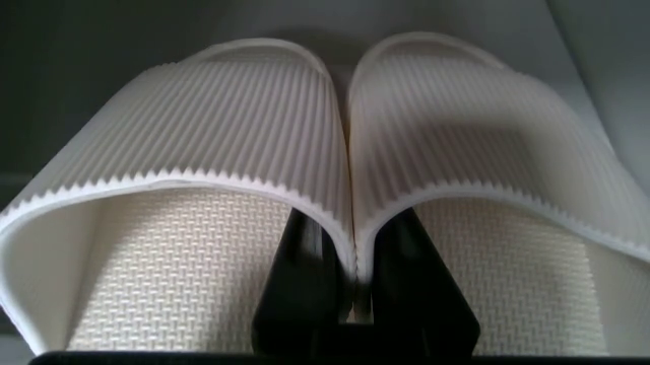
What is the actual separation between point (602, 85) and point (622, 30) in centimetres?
3.1

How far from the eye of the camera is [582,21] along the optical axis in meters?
0.211

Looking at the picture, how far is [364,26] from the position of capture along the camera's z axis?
217 mm

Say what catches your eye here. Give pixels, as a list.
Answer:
- white slippers (234, 122)

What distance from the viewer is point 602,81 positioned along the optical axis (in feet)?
0.663

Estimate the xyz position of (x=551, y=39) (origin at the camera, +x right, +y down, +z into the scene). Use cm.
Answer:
(15.5, -9.6, 22.1)

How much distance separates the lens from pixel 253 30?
0.728 ft

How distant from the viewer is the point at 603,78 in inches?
7.92

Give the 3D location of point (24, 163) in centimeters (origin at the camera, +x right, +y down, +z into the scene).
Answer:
(-17.9, -1.1, 20.0)

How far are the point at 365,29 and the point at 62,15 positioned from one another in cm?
19.4

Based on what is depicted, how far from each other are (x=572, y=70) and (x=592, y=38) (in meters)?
0.021

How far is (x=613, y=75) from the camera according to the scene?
194 millimetres

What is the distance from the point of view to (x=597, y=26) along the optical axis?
204 millimetres

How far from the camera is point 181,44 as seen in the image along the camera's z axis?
0.220 meters

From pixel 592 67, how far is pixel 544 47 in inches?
1.23
